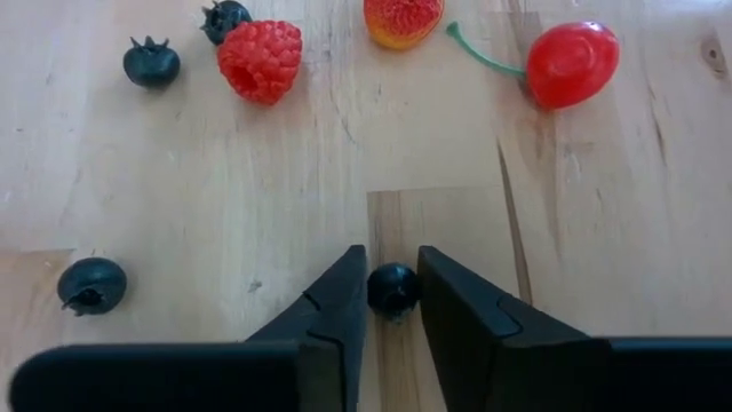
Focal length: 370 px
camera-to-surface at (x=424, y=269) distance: 4.1 inches
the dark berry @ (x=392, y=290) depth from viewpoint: 4.0 inches
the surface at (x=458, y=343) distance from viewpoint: 3.2 inches
